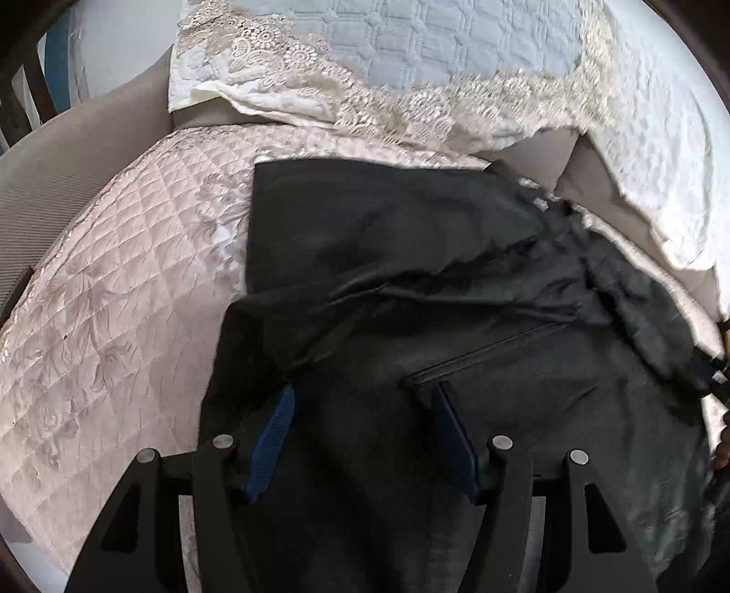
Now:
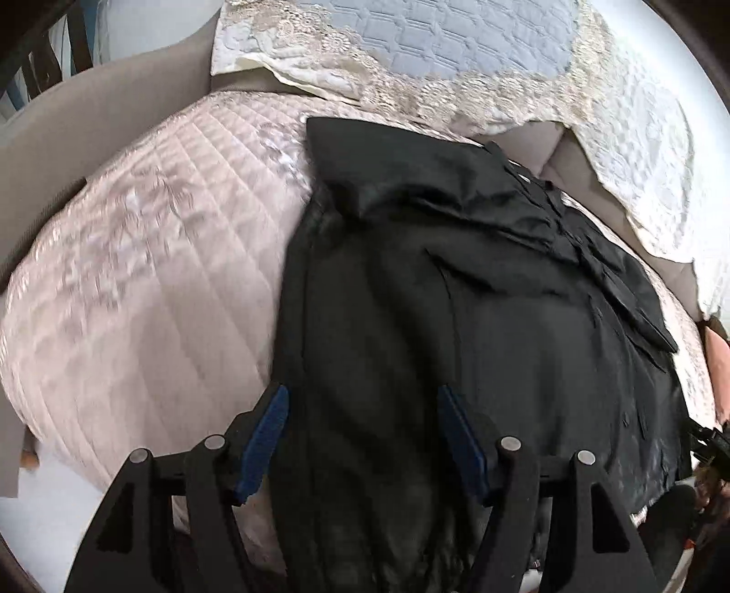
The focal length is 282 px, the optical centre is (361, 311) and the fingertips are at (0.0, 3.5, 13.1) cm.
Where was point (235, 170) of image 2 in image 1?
[158, 264]
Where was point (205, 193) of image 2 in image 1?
[123, 306]
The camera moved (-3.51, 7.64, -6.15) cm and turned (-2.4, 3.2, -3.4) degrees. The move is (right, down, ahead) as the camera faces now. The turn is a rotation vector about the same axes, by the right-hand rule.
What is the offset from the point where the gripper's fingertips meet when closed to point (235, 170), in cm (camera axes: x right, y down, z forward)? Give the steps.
In image 1: (158, 264)
Lens distortion: too large to triangulate
Depth ~ 20.7 cm
Right of the camera ~ -11.1 cm
Down from the camera ~ -12.4 cm
From the fingertips = (right, down, depth) - fingertips = (-11.1, -12.4, 20.7) - (0.0, 3.5, 13.1) = (-11.1, -15.9, 7.6) cm
Is that point where the fingertips would close? no
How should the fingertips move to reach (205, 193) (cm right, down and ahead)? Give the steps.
In image 1: (123, 306)
Lens distortion: too large to triangulate
Depth ~ 18.4 cm
Right of the camera ~ -12.3 cm
Down from the camera ~ -9.3 cm
From the fingertips = (right, down, depth) - fingertips = (-12.3, -9.3, 18.4) - (0.0, 3.5, 13.1) = (-12.3, -12.8, 5.3) cm
Is that point where the fingertips would close? no
